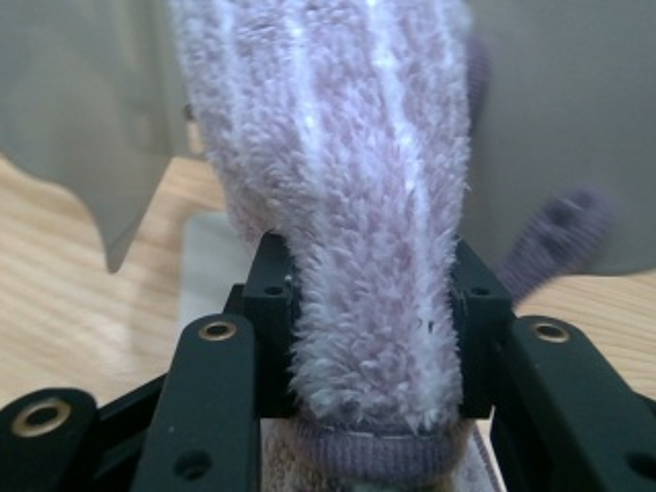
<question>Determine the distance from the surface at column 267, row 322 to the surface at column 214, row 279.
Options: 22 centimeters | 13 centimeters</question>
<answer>13 centimeters</answer>
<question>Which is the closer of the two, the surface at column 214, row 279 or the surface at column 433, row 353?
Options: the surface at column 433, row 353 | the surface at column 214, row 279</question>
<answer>the surface at column 433, row 353</answer>
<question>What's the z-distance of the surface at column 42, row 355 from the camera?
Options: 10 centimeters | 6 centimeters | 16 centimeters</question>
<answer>16 centimeters</answer>
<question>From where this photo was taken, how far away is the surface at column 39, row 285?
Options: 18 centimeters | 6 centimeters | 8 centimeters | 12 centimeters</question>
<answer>18 centimeters</answer>
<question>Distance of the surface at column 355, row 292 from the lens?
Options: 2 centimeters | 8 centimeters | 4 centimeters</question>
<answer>8 centimeters</answer>
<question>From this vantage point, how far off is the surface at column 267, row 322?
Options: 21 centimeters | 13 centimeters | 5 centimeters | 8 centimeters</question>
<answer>8 centimeters</answer>
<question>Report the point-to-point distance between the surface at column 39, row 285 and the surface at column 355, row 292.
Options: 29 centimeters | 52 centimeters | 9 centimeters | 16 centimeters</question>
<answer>16 centimeters</answer>
